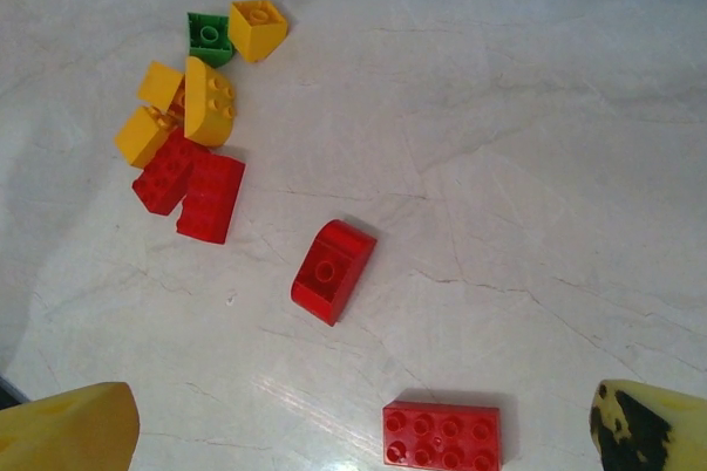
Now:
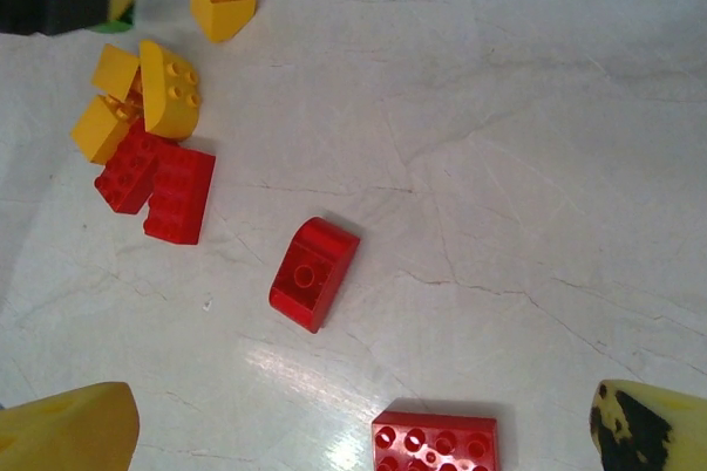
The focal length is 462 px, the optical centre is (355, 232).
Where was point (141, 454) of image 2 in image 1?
[158, 442]
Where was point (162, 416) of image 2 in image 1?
[181, 406]
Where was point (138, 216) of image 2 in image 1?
[170, 216]
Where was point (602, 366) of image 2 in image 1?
[597, 358]
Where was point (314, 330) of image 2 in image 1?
[332, 324]
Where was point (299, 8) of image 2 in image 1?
[328, 35]
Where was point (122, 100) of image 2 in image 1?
[163, 111]
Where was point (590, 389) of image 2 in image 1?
[587, 382]
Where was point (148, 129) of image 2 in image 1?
[187, 135]
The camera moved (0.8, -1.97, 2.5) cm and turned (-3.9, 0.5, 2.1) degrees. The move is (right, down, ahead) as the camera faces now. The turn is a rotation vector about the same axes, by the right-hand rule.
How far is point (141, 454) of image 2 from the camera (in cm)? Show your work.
Match in image 1: (158, 442)
Lens distortion: small
With the camera's turn undone = (158, 442) rotated by (3.9, -0.5, -2.1) degrees = (166, 413)
Parallax in y = 413 − 454 = -41 px
Pixels from centre = 413 − 232 = 181 px
Depth = (focal length × move down − pixels from centre × move ahead) ÷ parallax = (462 × (-1.97) − 181 × 2.5) ÷ (-41) = (-910.14 − 452.5) ÷ (-41) = -1362.64 ÷ (-41) = 33.2 cm
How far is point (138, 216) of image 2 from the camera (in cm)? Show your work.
Match in image 1: (170, 216)
Lens distortion: small
With the camera's turn undone = (170, 216) rotated by (3.9, -0.5, -2.1) degrees = (163, 191)
Parallax in x = 163 − 138 = 25 px
Pixels from centre = 163 − 355 = -192 px
Depth = (focal length × move right − pixels from centre × move ahead) ÷ parallax = (462 × 0.8 − (-192) × 2.5) ÷ 25 = (369.6 − (-480)) ÷ 25 = 849.6 ÷ 25 = 34.0 cm
